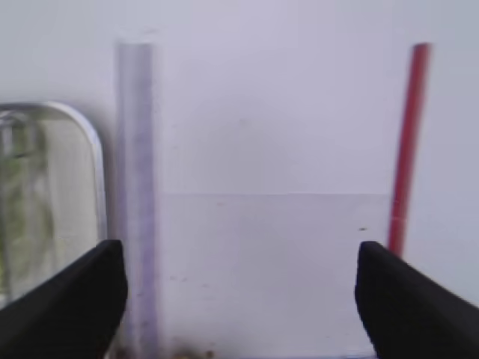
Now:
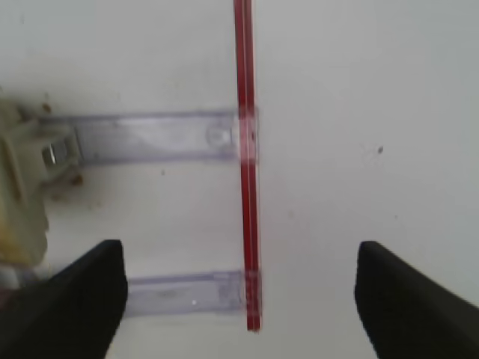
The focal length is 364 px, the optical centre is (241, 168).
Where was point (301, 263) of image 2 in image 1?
out of view
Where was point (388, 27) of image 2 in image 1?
out of view
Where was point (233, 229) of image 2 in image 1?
out of view
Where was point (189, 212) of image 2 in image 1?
out of view
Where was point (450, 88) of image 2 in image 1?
out of view
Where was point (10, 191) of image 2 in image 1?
out of view
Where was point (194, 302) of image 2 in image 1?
out of view
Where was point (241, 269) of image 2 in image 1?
out of view
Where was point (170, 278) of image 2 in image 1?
out of view
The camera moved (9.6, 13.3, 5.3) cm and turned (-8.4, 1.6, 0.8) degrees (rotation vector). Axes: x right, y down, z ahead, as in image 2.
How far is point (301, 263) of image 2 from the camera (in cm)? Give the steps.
In image 1: out of view, so can't triangulate
Estimated depth ≈ 27.3 cm
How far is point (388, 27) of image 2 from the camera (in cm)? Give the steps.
In image 1: out of view, so can't triangulate
Estimated depth ≈ 21.7 cm
